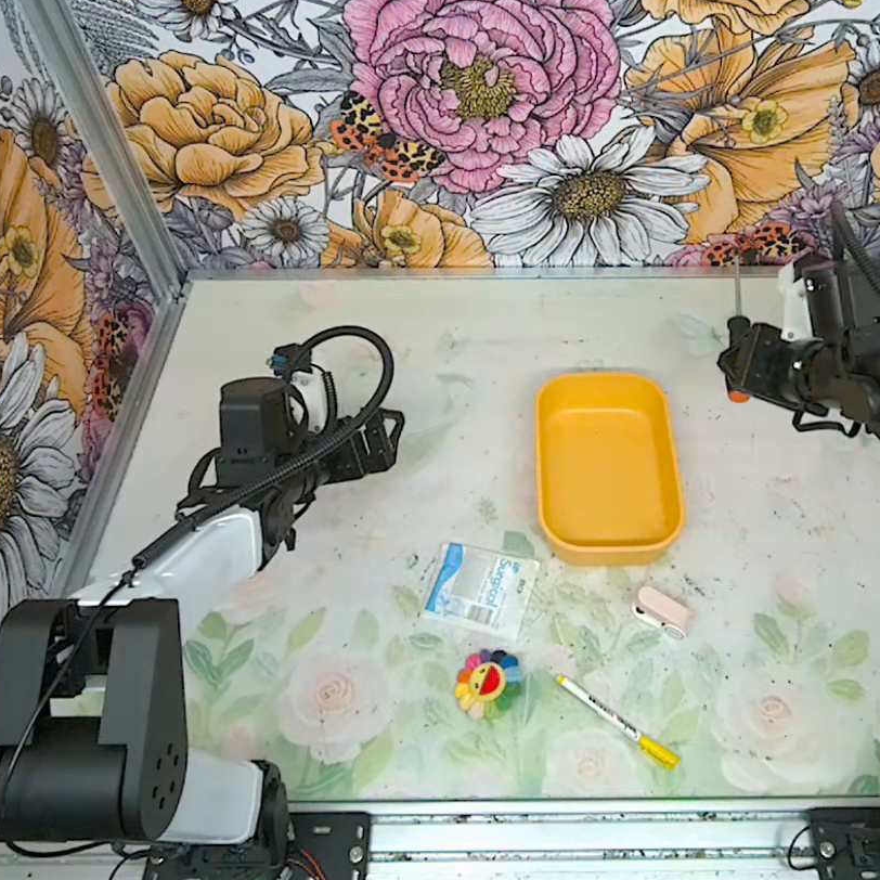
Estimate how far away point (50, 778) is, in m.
0.432
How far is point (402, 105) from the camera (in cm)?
106.5
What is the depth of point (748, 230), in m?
1.234
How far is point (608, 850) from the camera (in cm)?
76.9
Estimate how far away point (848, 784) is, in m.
0.799
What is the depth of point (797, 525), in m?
0.982
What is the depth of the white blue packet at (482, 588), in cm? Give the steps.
Edge pixels: (435, 574), (528, 602)
Actual size ≈ 10.9 cm
Apparent size = sqrt((528 - 435)^2 + (602 - 574)^2) = 97 px
Focal length ≈ 820 px
Distance from the camera = focal length * actual size / apparent size = 820 * 10.9 / 97 = 92.1 cm
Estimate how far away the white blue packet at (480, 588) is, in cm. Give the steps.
Edge pixels: (469, 627), (492, 550)
Actual size ≈ 8.7 cm
Apparent size = sqrt((492 - 469)^2 + (627 - 550)^2) = 80 px
Distance from the camera = focal length * actual size / apparent size = 820 * 8.7 / 80 = 89.2 cm
